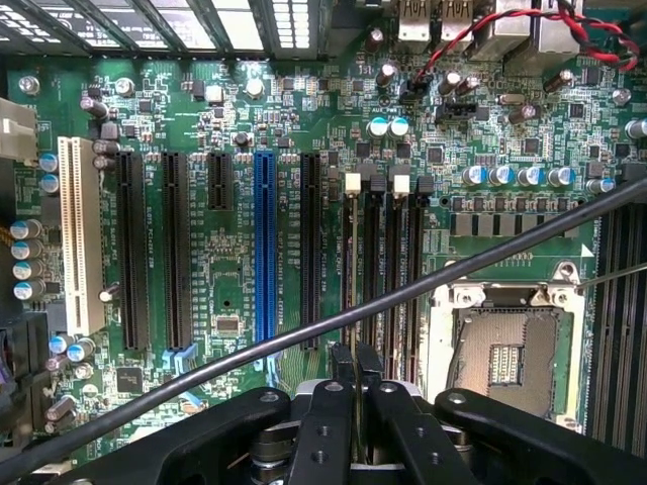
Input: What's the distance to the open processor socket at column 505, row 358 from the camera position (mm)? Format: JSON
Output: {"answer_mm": 193}
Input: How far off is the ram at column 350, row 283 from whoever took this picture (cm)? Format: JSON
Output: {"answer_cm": 18.8}
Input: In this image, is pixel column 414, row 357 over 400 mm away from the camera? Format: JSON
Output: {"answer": false}
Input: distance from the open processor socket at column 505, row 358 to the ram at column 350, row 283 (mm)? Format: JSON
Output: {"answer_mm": 85}
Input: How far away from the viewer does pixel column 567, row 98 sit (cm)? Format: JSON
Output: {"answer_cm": 18.5}
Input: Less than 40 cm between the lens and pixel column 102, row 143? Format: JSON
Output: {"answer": true}
